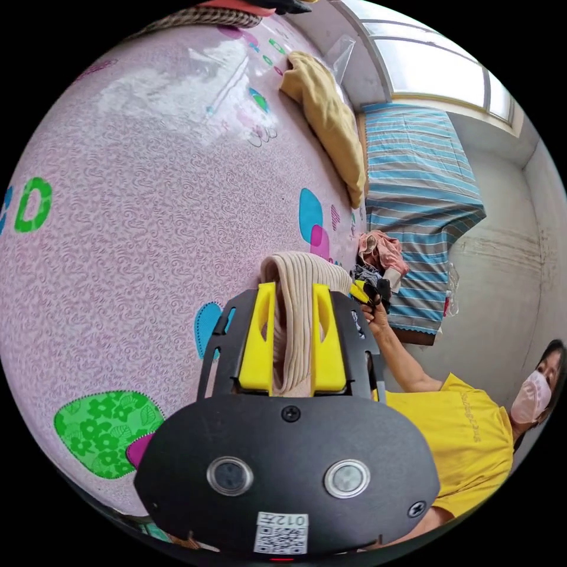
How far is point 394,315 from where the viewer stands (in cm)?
127.7

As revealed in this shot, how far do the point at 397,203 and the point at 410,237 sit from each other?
0.31 metres

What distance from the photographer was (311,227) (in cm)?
42.7

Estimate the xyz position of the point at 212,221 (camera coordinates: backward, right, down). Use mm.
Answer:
(-190, -92, -84)

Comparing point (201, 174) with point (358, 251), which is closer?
point (201, 174)

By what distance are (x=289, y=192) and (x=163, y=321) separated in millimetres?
330

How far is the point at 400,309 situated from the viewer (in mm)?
1248

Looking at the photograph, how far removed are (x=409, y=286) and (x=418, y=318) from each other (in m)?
0.29

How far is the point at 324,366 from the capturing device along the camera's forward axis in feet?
0.23

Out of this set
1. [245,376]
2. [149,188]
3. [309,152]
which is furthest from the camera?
[309,152]

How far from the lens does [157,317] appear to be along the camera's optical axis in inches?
5.69

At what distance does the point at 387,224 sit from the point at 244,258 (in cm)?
149.2

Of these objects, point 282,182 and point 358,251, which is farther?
point 358,251

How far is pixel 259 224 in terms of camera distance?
26.4cm

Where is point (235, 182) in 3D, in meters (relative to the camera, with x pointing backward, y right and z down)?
(-0.209, -0.072, -0.153)

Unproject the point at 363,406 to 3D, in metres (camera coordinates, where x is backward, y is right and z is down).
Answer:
(-0.047, 0.028, 0.042)

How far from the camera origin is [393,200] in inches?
44.56

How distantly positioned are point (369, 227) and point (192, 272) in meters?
1.56

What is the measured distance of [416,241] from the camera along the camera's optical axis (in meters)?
1.13

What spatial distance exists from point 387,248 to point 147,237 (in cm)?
126.0

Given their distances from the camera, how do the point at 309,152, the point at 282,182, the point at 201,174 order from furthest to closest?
1. the point at 309,152
2. the point at 282,182
3. the point at 201,174

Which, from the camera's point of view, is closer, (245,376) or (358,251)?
(245,376)

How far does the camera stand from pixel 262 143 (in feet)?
0.79
